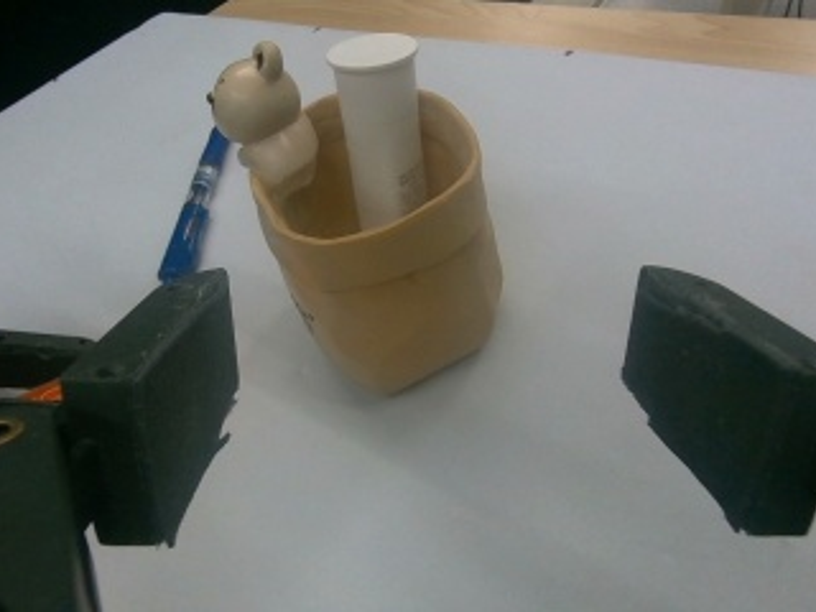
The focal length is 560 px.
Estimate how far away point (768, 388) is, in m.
0.071
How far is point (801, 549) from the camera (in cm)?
14.1
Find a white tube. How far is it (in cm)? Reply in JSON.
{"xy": [371, 59], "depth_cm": 15.4}
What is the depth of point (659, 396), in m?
0.092
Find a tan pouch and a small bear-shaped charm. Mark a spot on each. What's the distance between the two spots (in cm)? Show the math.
Tan pouch: pixel (393, 286), depth ~ 15.3 cm
Small bear-shaped charm: pixel (256, 100), depth ~ 15.5 cm
Difference across the image ~ 6.5 cm
Depth difference = 15.5 - 15.3 = 0.2 cm
Total distance = sqrt(difference across the image**2 + depth difference**2) = sqrt(6.5**2 + 0.2**2) = 6.5 cm
